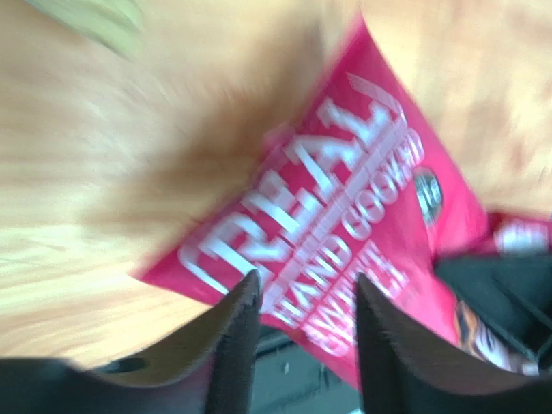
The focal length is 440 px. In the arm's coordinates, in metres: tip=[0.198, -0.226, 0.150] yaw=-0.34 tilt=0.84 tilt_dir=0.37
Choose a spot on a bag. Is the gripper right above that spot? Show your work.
Bag: pixel (349, 181)
Where the gripper would land: (146, 186)
Error right in the image ≈ 0.082 m
Error up in the image ≈ 0.007 m
Image right, in the arm's axes = (cos(yaw), sin(yaw)) = (cos(-0.34), sin(-0.34)) = (0.943, -0.333)
Image up, in the arm's axes = (-sin(yaw), cos(yaw)) = (0.333, 0.943)
Move = error right × image right + error up × image up = 0.082 × (0.943, -0.333) + 0.007 × (0.333, 0.943) = (0.080, -0.021) m
New position = tip + move = (0.198, -0.226) + (0.080, -0.021) = (0.278, -0.247) m
Length of the move = √(0.080² + (-0.021)²) = 0.083 m
Lined up (within 0.02 m)? 0.083 ≥ 0.02, so no
